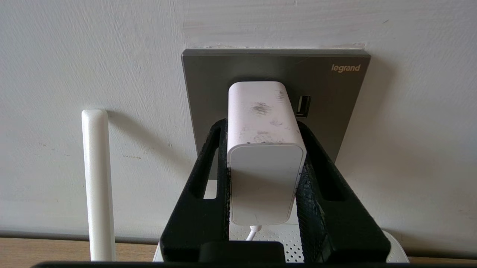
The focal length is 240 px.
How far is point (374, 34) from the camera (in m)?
0.110
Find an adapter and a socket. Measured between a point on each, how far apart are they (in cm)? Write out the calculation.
Adapter: pixel (263, 149), depth ≈ 9.0 cm
Socket: pixel (275, 70), depth ≈ 11.7 cm
Gap in the image plane ≈ 3.8 cm
Depth gap = 11.7 - 9.0 = 2.7 cm
Distance = √(gap in the image plane² + depth gap²) = √(3.8² + 2.7²) = 4.7 cm
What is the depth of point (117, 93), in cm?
14.2
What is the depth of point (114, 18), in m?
0.114
